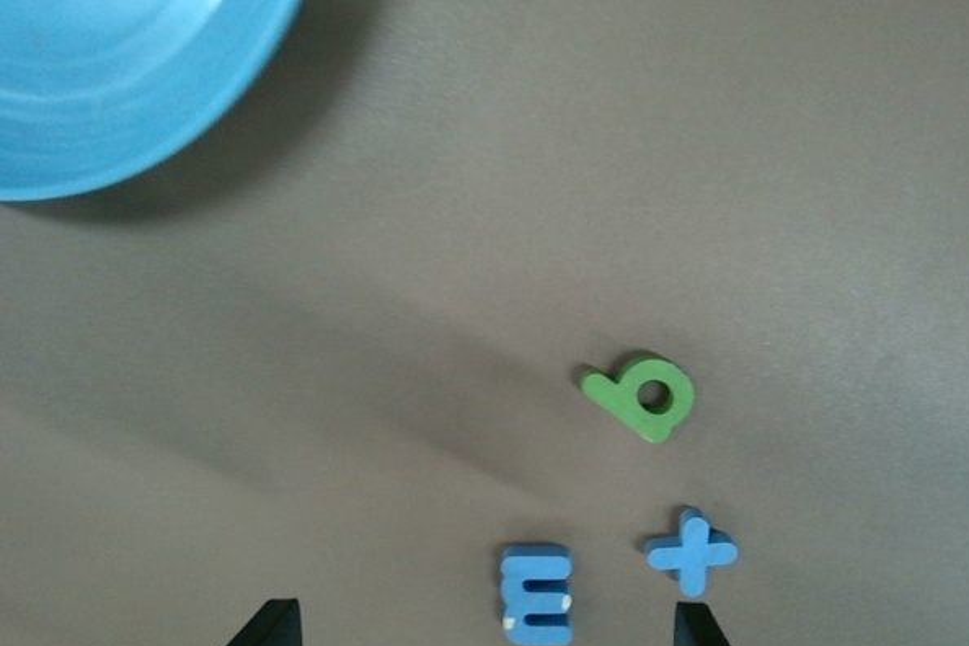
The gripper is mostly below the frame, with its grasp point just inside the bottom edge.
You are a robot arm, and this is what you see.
Distance from the fingertips to the blue plate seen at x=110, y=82: 0.186 m.
